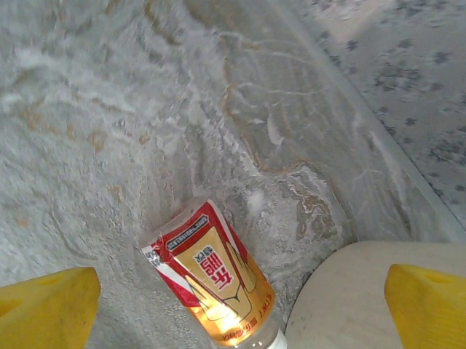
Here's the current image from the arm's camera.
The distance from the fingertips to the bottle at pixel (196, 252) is 9.0 cm.
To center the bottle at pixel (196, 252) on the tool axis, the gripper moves 2.7 cm to the left and 4.9 cm down.
